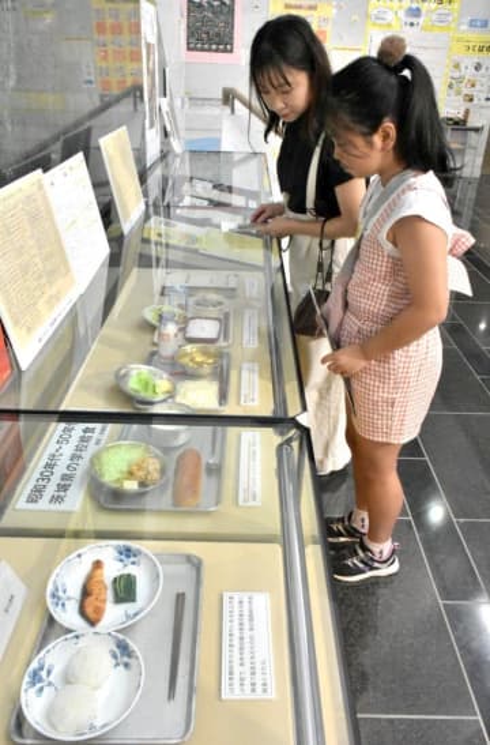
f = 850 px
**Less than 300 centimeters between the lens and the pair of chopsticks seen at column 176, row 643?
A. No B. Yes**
B

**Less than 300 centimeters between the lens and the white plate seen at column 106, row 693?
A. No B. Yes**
B

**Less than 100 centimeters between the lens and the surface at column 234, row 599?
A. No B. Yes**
A

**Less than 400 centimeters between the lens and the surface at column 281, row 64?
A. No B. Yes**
B

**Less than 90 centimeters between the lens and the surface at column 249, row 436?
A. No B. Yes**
A

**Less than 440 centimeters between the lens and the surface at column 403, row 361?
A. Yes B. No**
A

